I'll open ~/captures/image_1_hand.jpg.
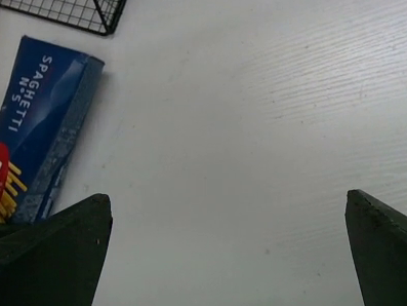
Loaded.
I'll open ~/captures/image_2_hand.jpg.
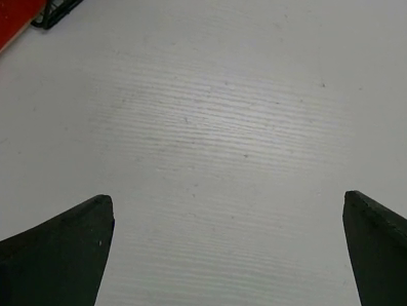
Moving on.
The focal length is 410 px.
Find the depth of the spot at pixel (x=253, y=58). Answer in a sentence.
From the lens, the spot at pixel (x=253, y=58) is about 13.7 in away.

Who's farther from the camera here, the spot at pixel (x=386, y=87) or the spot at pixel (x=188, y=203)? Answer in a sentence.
When the spot at pixel (x=386, y=87) and the spot at pixel (x=188, y=203) are compared by camera distance, the farther is the spot at pixel (x=386, y=87).

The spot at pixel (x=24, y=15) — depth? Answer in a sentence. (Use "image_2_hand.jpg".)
The z-distance from the camera to the spot at pixel (x=24, y=15) is 12.0 in.

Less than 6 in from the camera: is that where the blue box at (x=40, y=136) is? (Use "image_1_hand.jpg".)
No.

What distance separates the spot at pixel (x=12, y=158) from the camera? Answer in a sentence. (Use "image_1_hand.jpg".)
Measured from the camera, the spot at pixel (x=12, y=158) is 14.5 in away.

